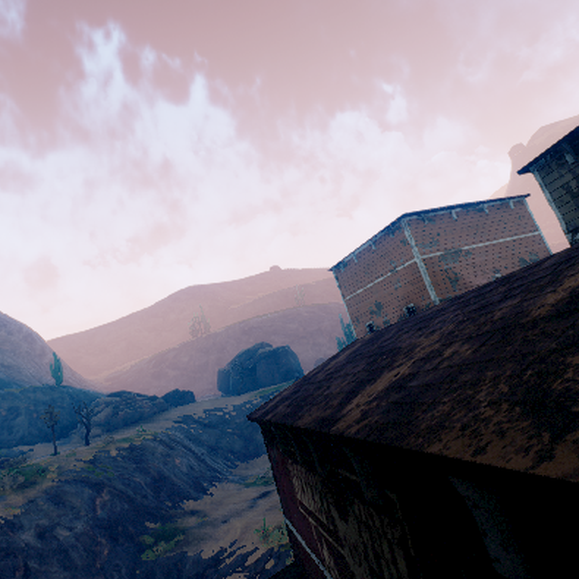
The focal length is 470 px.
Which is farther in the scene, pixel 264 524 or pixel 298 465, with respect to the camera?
pixel 264 524

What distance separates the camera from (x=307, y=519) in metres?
7.89

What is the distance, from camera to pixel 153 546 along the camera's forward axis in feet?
81.7

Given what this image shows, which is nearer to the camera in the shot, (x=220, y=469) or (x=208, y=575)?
(x=208, y=575)

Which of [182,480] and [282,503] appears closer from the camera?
[282,503]

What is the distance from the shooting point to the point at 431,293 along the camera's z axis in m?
22.7

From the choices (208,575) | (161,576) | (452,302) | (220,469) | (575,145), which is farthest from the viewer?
(220,469)

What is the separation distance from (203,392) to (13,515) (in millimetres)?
55246

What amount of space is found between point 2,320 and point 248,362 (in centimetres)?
4547

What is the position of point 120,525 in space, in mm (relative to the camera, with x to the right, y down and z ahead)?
(-9019, 12281, 25724)

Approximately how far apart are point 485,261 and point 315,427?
2205 cm

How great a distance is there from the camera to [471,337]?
144 inches

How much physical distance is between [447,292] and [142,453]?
22.6 m

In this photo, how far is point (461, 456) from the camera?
2.08 meters

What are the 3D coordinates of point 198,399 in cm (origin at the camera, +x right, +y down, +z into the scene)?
(-1355, 1566, 6990)

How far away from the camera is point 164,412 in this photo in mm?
48450

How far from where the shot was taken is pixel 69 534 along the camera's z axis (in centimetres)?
2336

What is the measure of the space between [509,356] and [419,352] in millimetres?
1693

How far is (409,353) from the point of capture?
184 inches

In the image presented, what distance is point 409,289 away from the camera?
24.1m

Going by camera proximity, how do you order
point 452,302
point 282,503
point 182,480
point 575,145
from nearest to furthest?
point 452,302
point 282,503
point 575,145
point 182,480

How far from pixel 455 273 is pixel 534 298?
68.7ft

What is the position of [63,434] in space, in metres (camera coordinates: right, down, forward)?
(-24.60, 15.51, 50.90)
